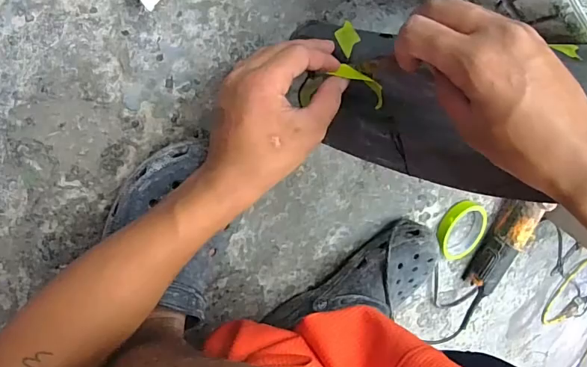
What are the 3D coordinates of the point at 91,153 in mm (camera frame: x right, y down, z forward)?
(-175, -30, 375)

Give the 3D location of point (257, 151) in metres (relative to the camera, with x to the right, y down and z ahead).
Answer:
(-0.025, -0.022, 0.321)

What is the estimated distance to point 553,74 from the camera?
212 mm

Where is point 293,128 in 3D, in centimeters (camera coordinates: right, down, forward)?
(0.0, -3.9, 32.7)

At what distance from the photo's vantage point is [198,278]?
0.39 meters

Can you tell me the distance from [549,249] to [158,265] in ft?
2.70

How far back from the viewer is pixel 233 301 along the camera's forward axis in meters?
0.52

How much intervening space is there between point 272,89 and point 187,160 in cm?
10.6

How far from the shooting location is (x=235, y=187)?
323mm

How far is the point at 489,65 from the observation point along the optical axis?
209mm

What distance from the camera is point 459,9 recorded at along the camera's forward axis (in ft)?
0.73

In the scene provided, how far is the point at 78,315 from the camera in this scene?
0.27m

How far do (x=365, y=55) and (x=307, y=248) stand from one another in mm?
259

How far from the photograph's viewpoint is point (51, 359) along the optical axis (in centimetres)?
24.6

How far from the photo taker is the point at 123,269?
0.957 feet
